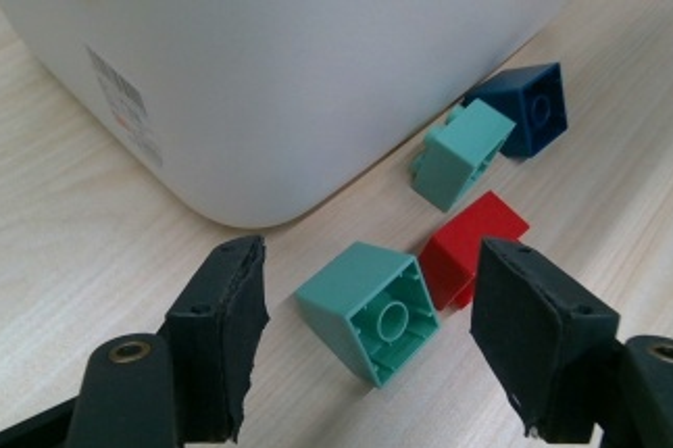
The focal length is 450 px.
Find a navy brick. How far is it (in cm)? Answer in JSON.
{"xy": [528, 103], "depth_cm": 19.7}
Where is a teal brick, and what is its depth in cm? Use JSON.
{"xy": [371, 309], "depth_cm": 14.2}
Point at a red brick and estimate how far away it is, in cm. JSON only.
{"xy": [465, 251], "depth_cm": 14.5}
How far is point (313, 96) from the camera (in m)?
0.113
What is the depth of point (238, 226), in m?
0.159
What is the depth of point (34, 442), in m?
0.064
